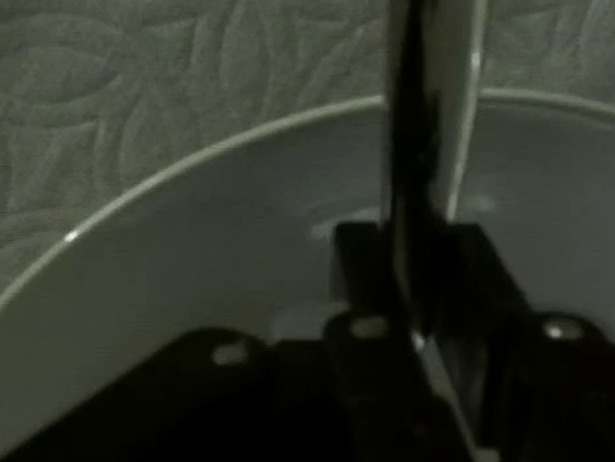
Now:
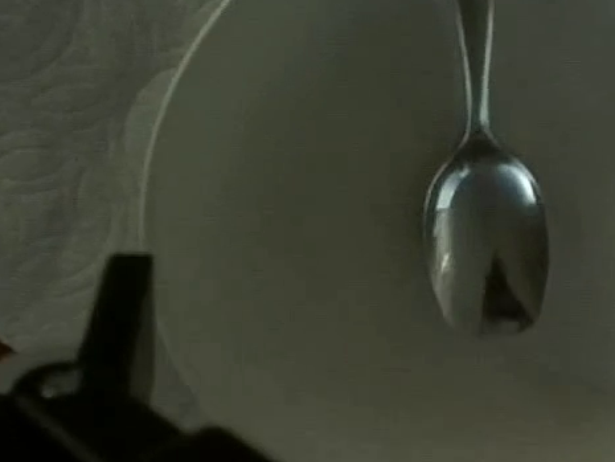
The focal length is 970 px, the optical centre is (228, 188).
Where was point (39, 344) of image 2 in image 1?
out of view
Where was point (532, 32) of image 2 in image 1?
hidden
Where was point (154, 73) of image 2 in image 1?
out of view
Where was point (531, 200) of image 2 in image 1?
out of view
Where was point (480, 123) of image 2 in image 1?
hidden
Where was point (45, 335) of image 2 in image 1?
out of view
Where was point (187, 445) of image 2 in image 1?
on the gripper
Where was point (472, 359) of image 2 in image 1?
out of view
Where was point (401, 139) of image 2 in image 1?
out of view
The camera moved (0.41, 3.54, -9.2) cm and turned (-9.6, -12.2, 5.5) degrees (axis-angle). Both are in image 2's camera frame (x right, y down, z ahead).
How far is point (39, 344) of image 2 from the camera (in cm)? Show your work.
In image 1: out of view, so can't triangulate
Depth ~ 33.2 cm
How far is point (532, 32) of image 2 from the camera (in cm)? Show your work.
In image 1: hidden, so can't triangulate
Depth ~ 27.7 cm
